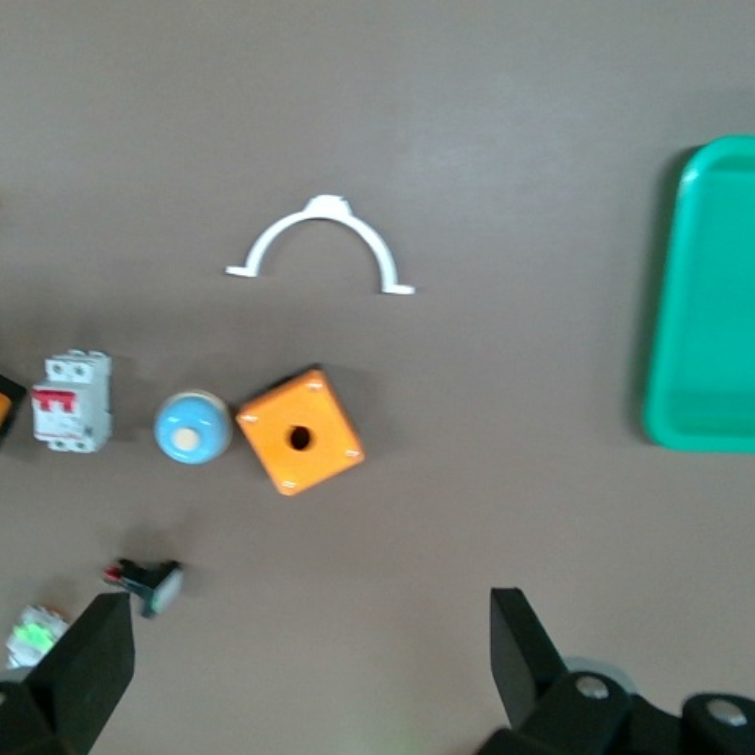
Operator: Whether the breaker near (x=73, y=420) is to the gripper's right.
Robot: no
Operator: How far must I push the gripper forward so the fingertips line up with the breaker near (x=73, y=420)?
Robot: 31.6 cm
